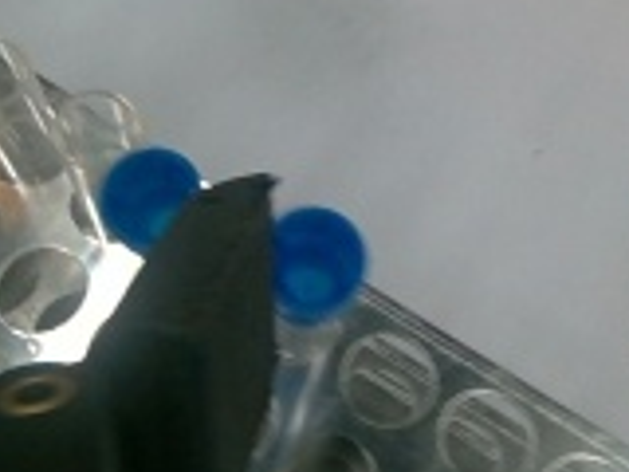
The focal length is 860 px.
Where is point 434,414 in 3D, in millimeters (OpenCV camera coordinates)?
(25, 36, 175)

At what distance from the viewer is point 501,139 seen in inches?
10.99

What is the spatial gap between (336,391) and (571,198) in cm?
13.2

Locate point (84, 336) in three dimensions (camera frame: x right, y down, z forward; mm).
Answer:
(-46, 20, 178)

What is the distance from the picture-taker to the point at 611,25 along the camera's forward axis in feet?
0.974

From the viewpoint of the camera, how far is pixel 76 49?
0.940ft

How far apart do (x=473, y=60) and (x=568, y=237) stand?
0.070 m

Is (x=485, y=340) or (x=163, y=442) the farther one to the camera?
(x=485, y=340)

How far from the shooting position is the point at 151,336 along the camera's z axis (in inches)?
2.83

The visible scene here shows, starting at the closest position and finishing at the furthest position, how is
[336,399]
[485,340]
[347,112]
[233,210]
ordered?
[233,210]
[336,399]
[485,340]
[347,112]

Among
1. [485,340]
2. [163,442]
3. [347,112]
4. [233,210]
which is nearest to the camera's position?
[163,442]

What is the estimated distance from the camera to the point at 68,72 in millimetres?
283

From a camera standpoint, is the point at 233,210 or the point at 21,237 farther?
the point at 21,237

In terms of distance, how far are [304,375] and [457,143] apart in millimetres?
127

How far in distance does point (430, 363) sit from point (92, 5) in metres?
0.185

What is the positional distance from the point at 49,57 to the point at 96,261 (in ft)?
0.417

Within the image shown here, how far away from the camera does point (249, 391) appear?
8.8 cm

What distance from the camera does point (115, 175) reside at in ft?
0.415

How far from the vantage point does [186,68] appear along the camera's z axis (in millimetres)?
285

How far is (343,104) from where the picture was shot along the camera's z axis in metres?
0.282

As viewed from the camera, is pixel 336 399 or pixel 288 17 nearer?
pixel 336 399

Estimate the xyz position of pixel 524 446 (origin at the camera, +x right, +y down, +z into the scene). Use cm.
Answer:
(4.3, 4.3, 17.3)

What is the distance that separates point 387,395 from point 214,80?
145 mm
